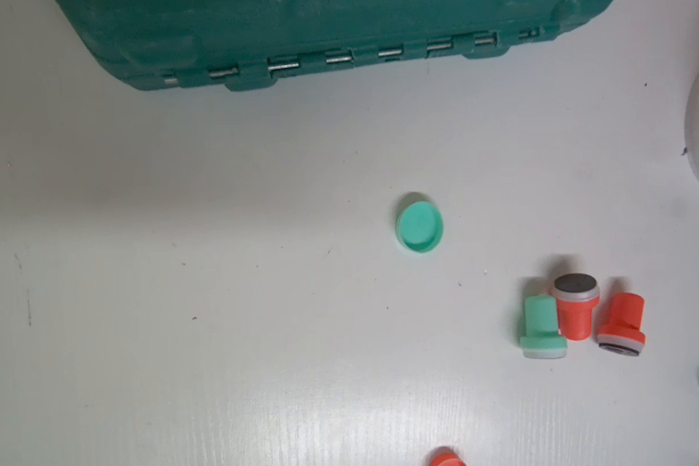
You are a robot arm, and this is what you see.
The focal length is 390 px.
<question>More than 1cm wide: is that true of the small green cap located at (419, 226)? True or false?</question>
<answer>true</answer>
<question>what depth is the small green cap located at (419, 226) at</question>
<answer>I'd say 21.7cm.</answer>
